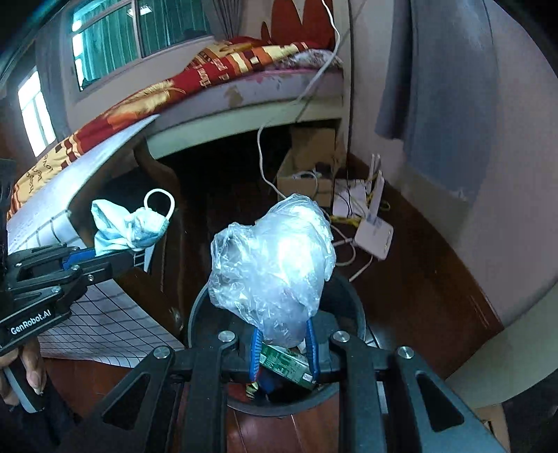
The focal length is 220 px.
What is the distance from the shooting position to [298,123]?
81.8cm

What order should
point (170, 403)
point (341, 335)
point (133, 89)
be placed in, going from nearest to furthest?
point (170, 403) → point (341, 335) → point (133, 89)

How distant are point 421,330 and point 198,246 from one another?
73.1cm

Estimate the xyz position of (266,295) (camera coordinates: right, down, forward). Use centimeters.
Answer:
(-0.6, 2.2, 8.5)

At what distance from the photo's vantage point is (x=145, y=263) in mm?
548

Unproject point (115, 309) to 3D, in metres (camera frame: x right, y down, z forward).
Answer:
(-0.280, 0.119, 0.269)

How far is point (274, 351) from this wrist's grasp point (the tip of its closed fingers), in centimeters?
24.2

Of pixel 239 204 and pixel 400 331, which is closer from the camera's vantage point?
pixel 400 331

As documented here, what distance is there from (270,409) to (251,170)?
3.248ft

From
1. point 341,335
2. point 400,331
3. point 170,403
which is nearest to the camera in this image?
point 170,403

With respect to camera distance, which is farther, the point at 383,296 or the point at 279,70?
the point at 279,70

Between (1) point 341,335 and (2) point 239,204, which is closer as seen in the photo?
(1) point 341,335

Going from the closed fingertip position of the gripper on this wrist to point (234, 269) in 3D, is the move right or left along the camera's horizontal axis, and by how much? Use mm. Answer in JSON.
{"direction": "left", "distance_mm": 23}

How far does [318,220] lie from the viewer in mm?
107

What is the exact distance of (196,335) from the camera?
26.3 centimetres

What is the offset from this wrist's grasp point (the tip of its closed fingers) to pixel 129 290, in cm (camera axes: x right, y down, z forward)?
(-23.9, 4.3, 13.9)

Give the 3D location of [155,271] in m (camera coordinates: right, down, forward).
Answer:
(-0.358, 0.090, 0.527)

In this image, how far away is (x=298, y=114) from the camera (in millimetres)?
720

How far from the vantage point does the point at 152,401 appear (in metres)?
0.041

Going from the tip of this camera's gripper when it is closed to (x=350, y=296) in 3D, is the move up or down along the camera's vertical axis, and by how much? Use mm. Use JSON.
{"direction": "down", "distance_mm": 41}

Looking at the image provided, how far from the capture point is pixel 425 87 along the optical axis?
250mm

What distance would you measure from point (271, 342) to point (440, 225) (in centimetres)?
66.3

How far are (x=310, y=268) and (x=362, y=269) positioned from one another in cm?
53.7

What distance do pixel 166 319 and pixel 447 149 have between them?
2.059 ft

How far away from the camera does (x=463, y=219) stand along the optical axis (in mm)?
426

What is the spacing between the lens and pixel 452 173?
0.896 ft

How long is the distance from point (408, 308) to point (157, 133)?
3.142 feet
